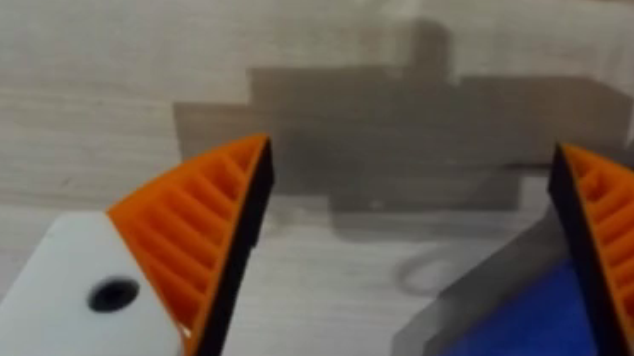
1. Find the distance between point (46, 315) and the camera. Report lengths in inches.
5.0 in from the camera.
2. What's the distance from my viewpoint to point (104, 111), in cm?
The depth is 21.2 cm.
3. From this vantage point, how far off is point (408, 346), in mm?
That's 255 mm.
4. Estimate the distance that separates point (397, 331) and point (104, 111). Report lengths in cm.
Straight line: 13.6 cm.
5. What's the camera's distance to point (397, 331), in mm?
Depth: 251 mm.
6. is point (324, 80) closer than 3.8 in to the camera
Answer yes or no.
no
